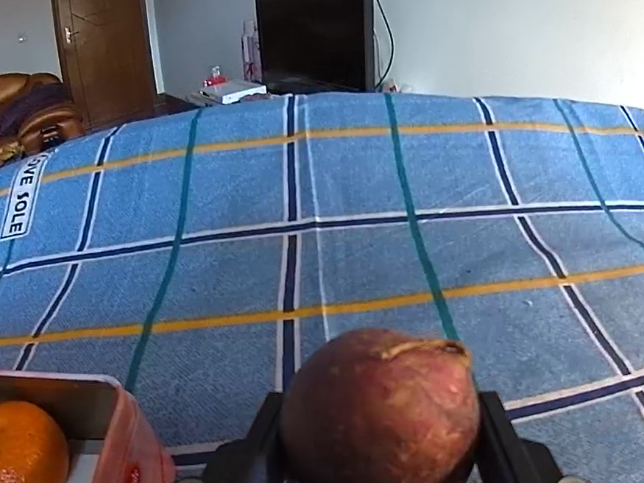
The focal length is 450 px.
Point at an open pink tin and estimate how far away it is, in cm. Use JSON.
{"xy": [130, 448], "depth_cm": 12.1}
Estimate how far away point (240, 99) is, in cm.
181.7
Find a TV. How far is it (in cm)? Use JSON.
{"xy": [314, 32], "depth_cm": 151.5}
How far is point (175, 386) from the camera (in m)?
0.185
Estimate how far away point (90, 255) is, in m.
0.263
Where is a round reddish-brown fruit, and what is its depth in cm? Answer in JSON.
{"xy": [380, 426], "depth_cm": 8.5}
